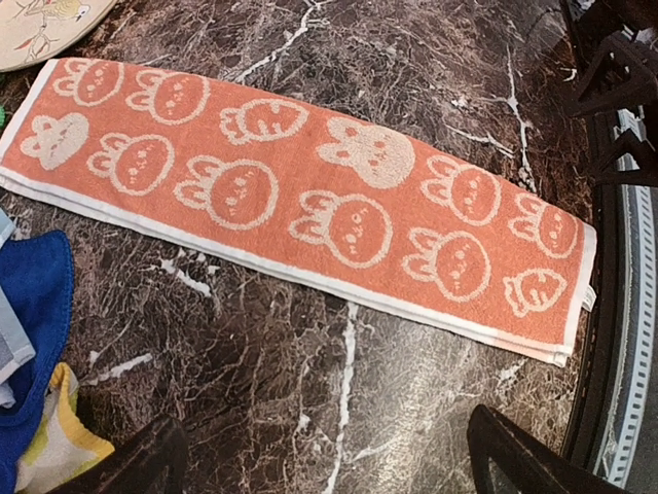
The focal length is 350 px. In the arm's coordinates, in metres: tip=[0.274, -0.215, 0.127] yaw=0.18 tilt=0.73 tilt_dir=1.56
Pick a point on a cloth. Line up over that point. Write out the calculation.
Cloth: at (65, 450)
Spot straight below the gripper: (296, 393)
Gap right in the picture: about -0.138 m
Gap up in the picture: about -0.042 m
Picture right, in the arm's axes = (cos(yaw), sin(yaw)) = (cos(0.18), sin(0.18)) = (0.984, 0.179)
Picture up, in the arm's axes = (-sin(yaw), cos(yaw)) = (-0.179, 0.984)
Move = gap right * picture right + gap up * picture up = -0.138 * (0.984, 0.179) + (-0.042) * (-0.179, 0.984) = (-0.128, -0.066) m
Target = tip + move = (0.274, -0.215) + (-0.128, -0.066) = (0.146, -0.281) m
Length of the move = sqrt((-0.128)^2 + (-0.066)^2) = 0.144 m
Lined up to begin with (within 0.02 m)? 0.144 >= 0.02, so no
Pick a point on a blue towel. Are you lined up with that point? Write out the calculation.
Blue towel: at (37, 265)
Spot straight below the gripper: (296, 393)
Gap right in the picture: about -0.180 m
Gap up in the picture: about 0.071 m
Picture right, in the arm's axes = (cos(yaw), sin(yaw)) = (cos(0.18), sin(0.18)) = (0.984, 0.179)
Picture up, in the arm's axes = (-sin(yaw), cos(yaw)) = (-0.179, 0.984)
Move = gap right * picture right + gap up * picture up = -0.180 * (0.984, 0.179) + 0.071 * (-0.179, 0.984) = (-0.190, 0.038) m
Target = tip + move = (0.274, -0.215) + (-0.190, 0.038) = (0.084, -0.177) m
Length of the move = sqrt((-0.190)^2 + 0.038^2) = 0.194 m
Lined up (within 0.02 m)? 0.194 >= 0.02, so no
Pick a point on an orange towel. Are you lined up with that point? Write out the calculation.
Orange towel: at (306, 195)
Spot straight below the gripper: (296, 393)
Gap right in the picture: about 0.006 m
Gap up in the picture: about 0.125 m
Picture right, in the arm's axes = (cos(yaw), sin(yaw)) = (cos(0.18), sin(0.18)) = (0.984, 0.179)
Picture up, in the arm's axes = (-sin(yaw), cos(yaw)) = (-0.179, 0.984)
Move = gap right * picture right + gap up * picture up = 0.006 * (0.984, 0.179) + 0.125 * (-0.179, 0.984) = (-0.016, 0.124) m
Target = tip + move = (0.274, -0.215) + (-0.016, 0.124) = (0.258, -0.091) m
Length of the move = sqrt((-0.016)^2 + 0.124^2) = 0.125 m
Lined up (within 0.02 m)? 0.125 >= 0.02, so no
